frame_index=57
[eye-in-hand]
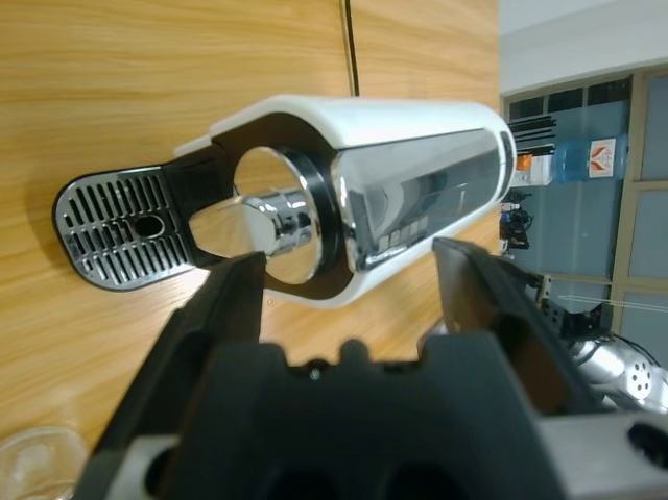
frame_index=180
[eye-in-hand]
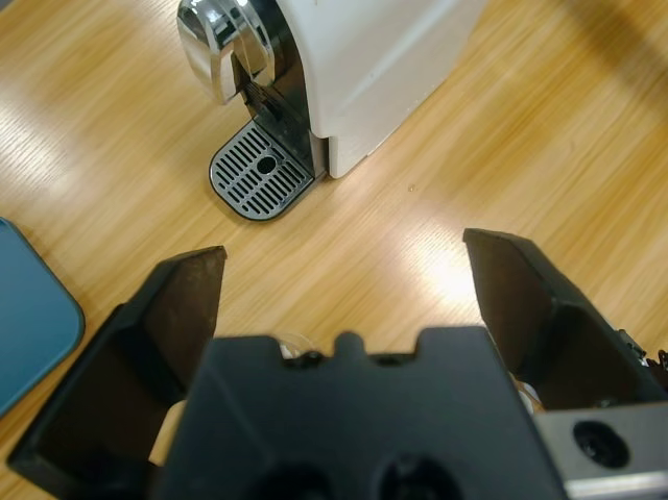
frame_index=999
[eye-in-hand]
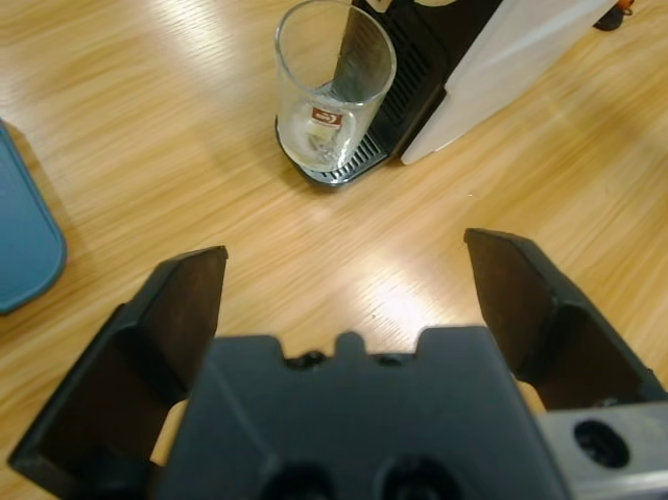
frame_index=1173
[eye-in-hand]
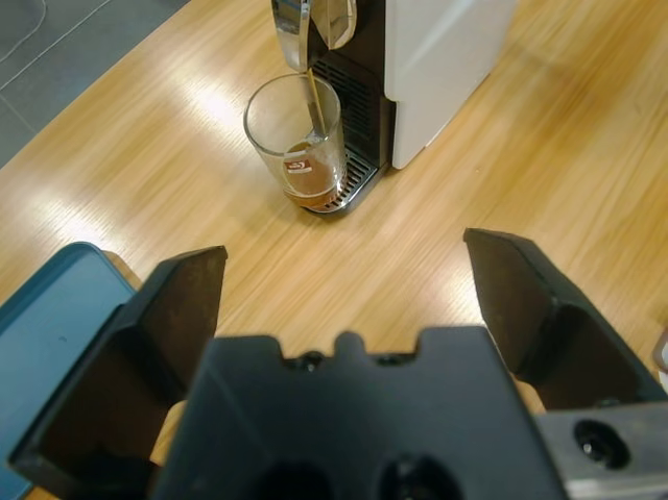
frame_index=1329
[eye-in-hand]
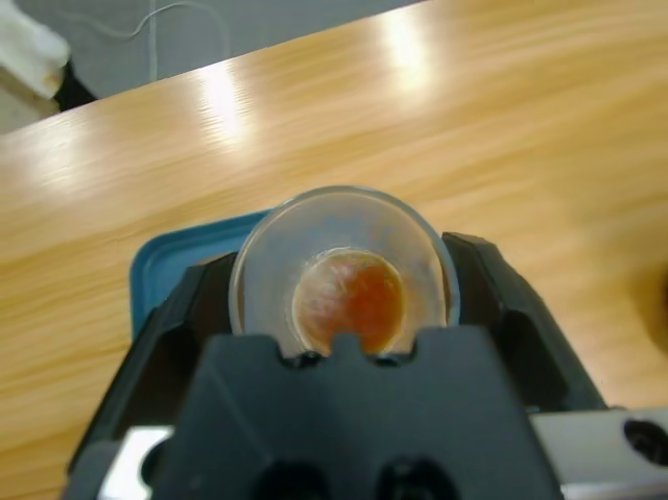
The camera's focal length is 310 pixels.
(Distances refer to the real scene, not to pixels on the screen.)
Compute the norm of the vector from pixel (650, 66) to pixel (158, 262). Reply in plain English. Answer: Best guess: 0.496 m.
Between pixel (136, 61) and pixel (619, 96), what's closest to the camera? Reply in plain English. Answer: It looks like pixel (619, 96) is nearer.
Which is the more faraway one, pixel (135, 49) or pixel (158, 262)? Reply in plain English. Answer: pixel (135, 49)
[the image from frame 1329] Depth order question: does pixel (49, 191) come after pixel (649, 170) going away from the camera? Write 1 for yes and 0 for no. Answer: 1
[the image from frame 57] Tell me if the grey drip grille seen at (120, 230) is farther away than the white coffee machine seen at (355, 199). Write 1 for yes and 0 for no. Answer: 1
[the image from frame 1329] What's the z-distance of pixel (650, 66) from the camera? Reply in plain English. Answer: Roughly 0.279 m.
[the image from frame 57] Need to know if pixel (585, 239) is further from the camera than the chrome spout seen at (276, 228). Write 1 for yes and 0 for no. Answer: 1
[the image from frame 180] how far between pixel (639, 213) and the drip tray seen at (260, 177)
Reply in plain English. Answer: Around 0.405 m, point to point.
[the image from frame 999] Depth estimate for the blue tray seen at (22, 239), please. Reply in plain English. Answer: The depth is 0.212 m.
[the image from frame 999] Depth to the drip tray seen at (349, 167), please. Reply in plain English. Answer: Maybe 0.261 m.
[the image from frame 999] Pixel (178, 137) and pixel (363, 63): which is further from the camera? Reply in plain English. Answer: Pixel (178, 137) is farther.
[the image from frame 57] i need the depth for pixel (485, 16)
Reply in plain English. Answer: 0.699 m.
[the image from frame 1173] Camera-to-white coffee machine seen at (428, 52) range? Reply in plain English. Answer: It's roughly 0.209 m from the lens.
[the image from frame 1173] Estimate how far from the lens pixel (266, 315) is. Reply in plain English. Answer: Maybe 0.293 m.
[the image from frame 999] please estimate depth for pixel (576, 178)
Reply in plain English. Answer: Its depth is about 0.351 m.
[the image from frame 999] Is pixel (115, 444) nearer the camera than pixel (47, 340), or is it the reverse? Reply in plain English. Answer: Looks like pixel (115, 444).
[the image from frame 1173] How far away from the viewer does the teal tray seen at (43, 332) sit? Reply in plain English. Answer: 0.308 m or so.
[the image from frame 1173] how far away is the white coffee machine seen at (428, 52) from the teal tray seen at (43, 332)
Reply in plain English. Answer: Around 0.430 m, point to point.
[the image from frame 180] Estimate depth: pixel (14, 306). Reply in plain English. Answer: 0.292 m from the camera.
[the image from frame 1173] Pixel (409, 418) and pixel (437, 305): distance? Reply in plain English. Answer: Around 0.247 m.
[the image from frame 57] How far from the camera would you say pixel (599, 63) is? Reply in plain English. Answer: Pixel (599, 63) sits about 1.621 m away.
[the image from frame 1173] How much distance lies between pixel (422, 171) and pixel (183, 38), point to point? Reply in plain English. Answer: Just about 0.376 m.
